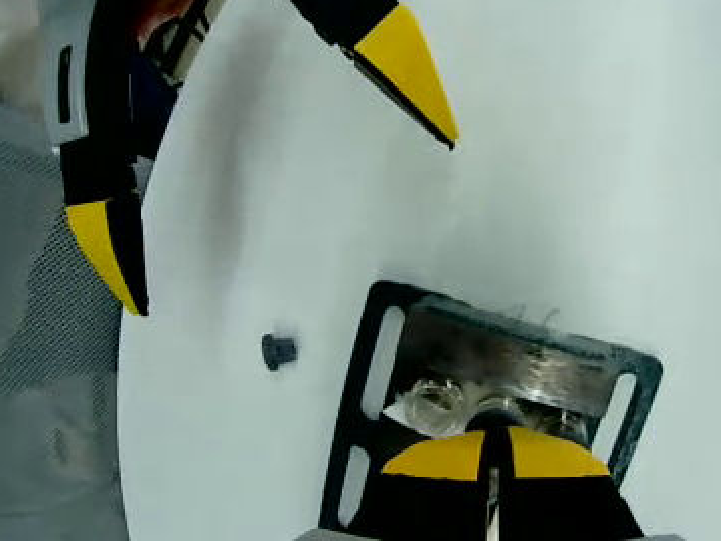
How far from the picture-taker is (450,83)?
0.632 feet

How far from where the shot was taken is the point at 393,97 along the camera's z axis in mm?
131

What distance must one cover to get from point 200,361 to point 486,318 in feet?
0.575

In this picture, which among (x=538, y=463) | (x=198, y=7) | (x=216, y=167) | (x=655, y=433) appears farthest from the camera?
(x=198, y=7)

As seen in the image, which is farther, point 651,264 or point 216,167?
point 216,167

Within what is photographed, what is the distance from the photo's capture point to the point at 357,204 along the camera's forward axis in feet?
0.680

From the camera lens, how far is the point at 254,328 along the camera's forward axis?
0.228 meters

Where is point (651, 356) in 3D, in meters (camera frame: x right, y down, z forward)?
(0.122, 0.041, 0.151)

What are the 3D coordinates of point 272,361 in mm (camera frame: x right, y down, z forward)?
(-45, 45, 209)

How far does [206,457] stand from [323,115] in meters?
0.216

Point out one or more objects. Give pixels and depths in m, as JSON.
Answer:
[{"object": "vise", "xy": [373, 393], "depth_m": 0.200}, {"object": "stopper", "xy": [278, 350], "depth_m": 0.211}]

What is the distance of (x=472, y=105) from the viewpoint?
0.617 ft

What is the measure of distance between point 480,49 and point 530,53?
2.6 cm

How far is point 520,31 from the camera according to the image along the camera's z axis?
0.180m

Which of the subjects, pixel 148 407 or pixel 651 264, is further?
pixel 148 407

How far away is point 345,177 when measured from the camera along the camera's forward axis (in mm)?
211

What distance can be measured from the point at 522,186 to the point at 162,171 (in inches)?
9.01

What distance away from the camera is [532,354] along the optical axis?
0.135m
